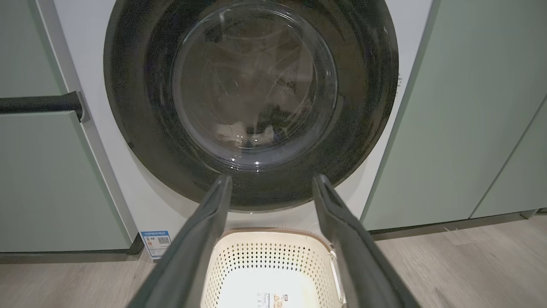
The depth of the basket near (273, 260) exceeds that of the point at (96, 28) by 27.6cm.
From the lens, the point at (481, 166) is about 55.8cm away.
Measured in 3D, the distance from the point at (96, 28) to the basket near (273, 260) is 62.3cm.
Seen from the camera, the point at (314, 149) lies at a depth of 43.1cm.
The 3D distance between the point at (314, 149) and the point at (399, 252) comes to 52.2cm.
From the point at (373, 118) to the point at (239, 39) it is 27.2cm.
